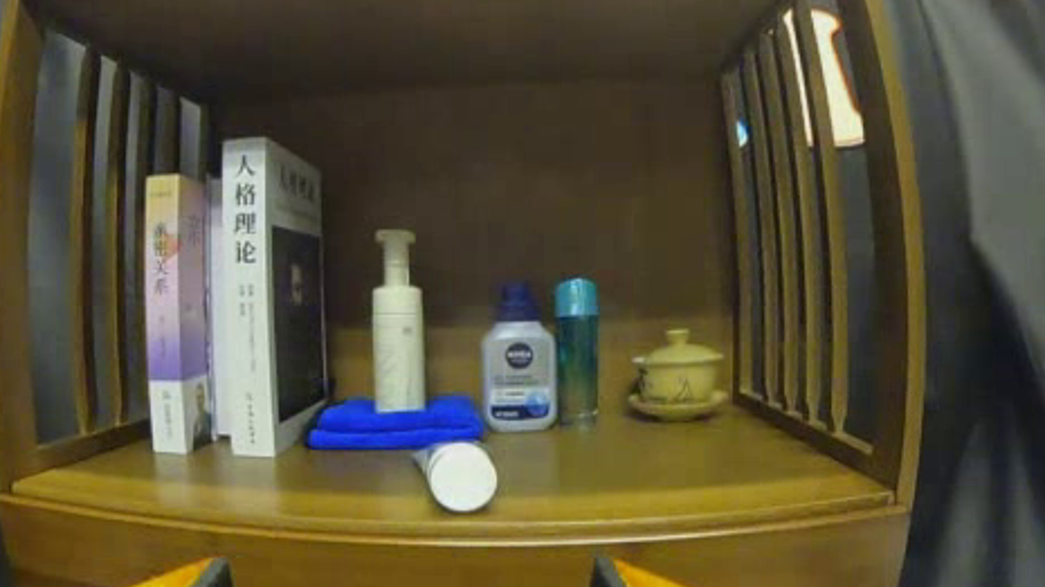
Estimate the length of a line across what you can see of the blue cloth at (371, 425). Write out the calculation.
True size: about 15.3 cm
Opposite edges: (310, 428), (481, 420)
Size in the image = sqrt((481 - 310)^2 + (428 - 420)^2) = 171 px
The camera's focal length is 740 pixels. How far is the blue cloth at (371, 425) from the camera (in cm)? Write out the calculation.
Distance = focal length * true size / size in the image = 740 * 15.3 / 171 = 66.2 cm
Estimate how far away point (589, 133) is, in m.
0.803
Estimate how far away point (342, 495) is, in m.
0.472
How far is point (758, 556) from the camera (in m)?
0.374
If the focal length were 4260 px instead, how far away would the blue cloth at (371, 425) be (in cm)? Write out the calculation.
Distance = focal length * true size / size in the image = 4260 * 15.3 / 171 = 381.2 cm
